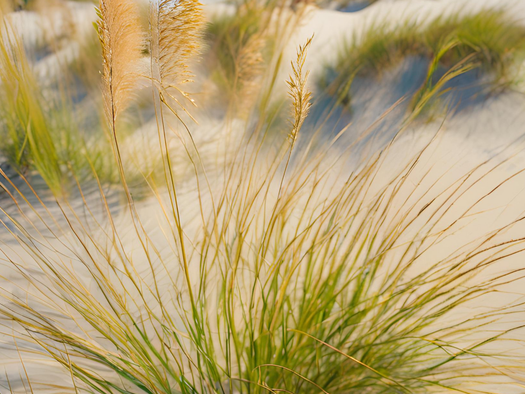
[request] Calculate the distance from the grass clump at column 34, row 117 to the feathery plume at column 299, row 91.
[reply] 1.28 m.
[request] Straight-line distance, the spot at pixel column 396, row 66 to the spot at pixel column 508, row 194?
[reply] 0.90 m.
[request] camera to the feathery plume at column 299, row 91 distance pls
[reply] 0.97 m.
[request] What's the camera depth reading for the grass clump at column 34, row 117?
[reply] 1.93 m.
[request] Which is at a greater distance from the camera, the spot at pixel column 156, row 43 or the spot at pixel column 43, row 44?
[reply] The spot at pixel column 43, row 44.
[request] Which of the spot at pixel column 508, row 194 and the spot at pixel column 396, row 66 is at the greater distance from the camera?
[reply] The spot at pixel column 396, row 66.
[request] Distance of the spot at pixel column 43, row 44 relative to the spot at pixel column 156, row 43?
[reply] 2.10 m.
